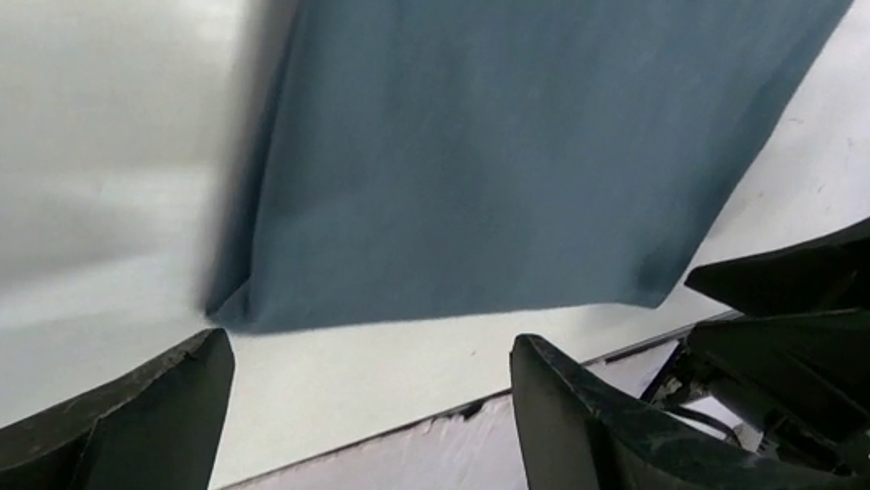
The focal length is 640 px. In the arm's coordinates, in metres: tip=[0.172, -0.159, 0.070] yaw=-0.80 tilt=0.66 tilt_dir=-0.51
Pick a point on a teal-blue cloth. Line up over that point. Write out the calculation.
Teal-blue cloth: pixel (542, 71)
Where the gripper would land: (276, 250)
Gap right in the picture ≈ 0.095 m
Gap up in the picture ≈ 0.029 m
Picture right, in the arm's axes = (cos(yaw), sin(yaw)) = (cos(-0.80), sin(-0.80)) = (0.697, -0.717)
Picture up, in the arm's axes = (-sin(yaw), cos(yaw)) = (0.717, 0.697)
Move = gap right × picture right + gap up × picture up = 0.095 × (0.697, -0.717) + 0.029 × (0.717, 0.697) = (0.087, -0.048) m
Goal = tip + move = (0.172, -0.159) + (0.087, -0.048) = (0.259, -0.207) m
Length of the move = √(0.087² + (-0.048)²) = 0.099 m
Lined up already (within 0.02 m)? 0.099 ≥ 0.02, so no
